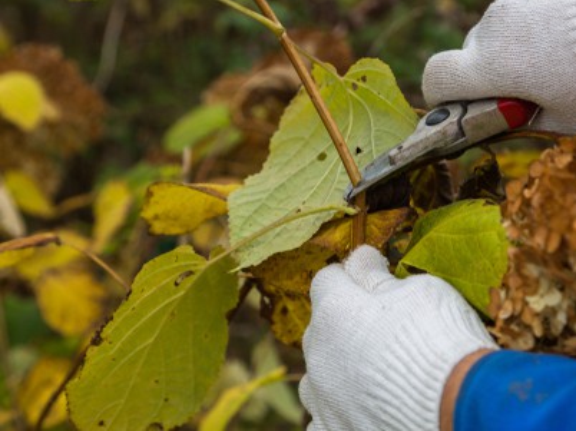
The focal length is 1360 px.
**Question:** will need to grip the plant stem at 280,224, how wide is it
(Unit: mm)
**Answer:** ~3 mm

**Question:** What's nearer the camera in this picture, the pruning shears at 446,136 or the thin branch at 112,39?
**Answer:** the pruning shears

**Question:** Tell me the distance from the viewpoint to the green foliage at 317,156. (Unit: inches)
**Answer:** ~31.3 in

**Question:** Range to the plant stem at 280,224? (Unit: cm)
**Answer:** ~73.8 cm

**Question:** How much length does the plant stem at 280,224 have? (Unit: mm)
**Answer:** ~83 mm

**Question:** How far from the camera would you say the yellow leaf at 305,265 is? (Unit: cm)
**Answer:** ~76.9 cm

